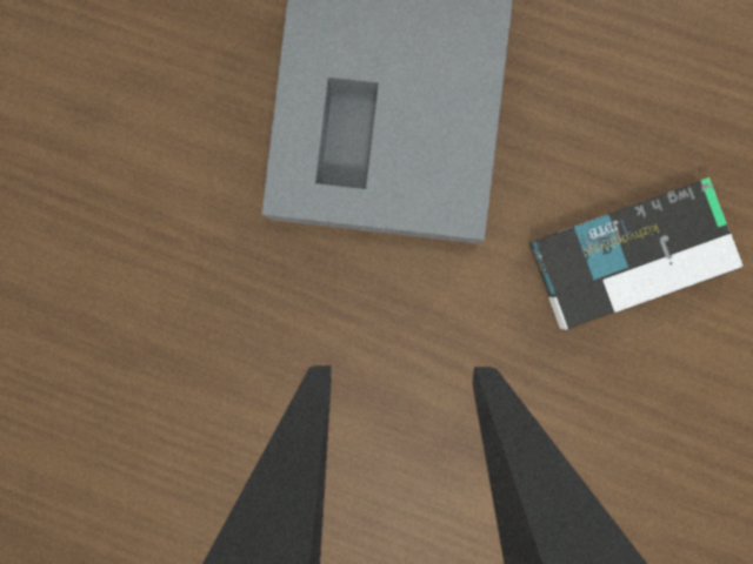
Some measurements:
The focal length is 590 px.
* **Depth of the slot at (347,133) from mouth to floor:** 2.2 cm
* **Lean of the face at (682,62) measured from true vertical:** 90°
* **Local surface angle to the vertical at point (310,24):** 90°
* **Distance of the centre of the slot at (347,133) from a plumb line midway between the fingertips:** 11.3 cm
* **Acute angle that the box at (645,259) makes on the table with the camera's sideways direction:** 20°
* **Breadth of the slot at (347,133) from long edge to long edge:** 2.9 cm
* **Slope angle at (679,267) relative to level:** 0°
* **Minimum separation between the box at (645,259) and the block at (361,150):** 3.1 cm
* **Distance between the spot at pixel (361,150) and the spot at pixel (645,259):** 17.9 cm
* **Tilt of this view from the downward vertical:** 2°
